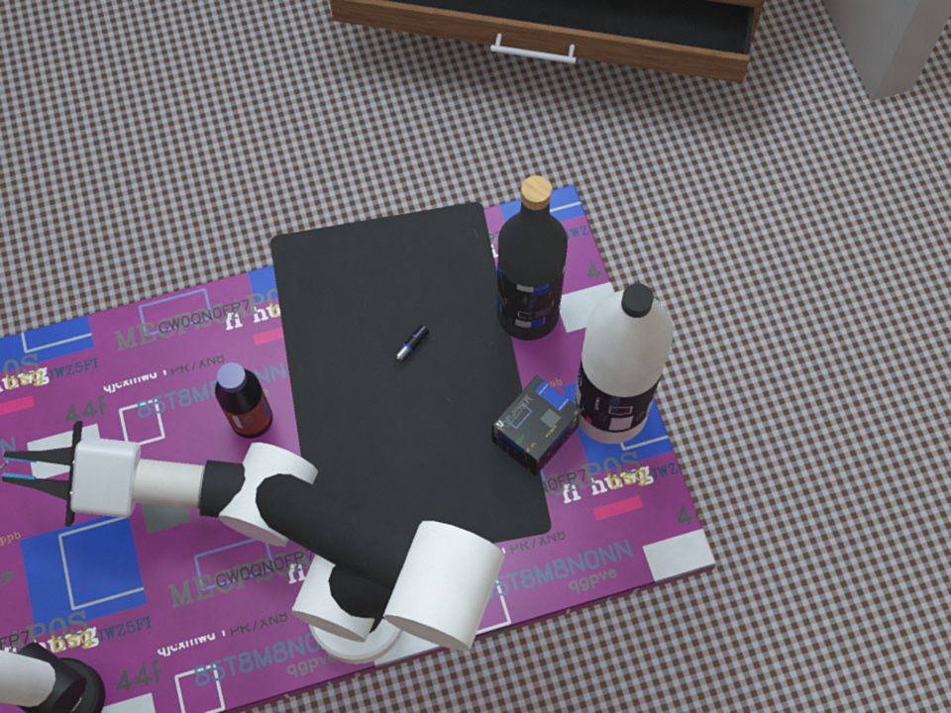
Query: What depth would a depth sensor at the camera report for point <628, 695>?
A. 2.17 m
B. 1.42 m
C. 3.32 m
D. 0.93 m
Result: A.
Query: How far is it from point <77, 503> over to the box at <536, 425>?
A. 0.16 m
B. 0.91 m
C. 0.28 m
D. 0.51 m
Result: D.
Query: Check whether the distance from the camera to the box at <536, 425> exceeds 1 m.
A. Yes
B. No
Result: A.
Query: Which one is more in the foreground, the bottle at <243, 401> or point <901, 277>?
A. the bottle at <243, 401>
B. point <901, 277>
Result: A.
Query: What's the distance from my viewpoint to point <77, 503>?
A. 2.83 m
B. 1.43 m
C. 5.62 m
D. 0.72 m
Result: B.
Query: Give the depth of point <508, 195> relative to the camera.
A. 2.53 m
B. 4.19 m
Result: A.
Query: Would point <3, 195> be more than 4 m from the camera in this shot?
A. No
B. Yes
Result: A.
Query: I'd like the distance from the camera to point <131, 473>.
A. 6.04 m
B. 1.43 m
C. 12.43 m
D. 2.94 m
Result: B.
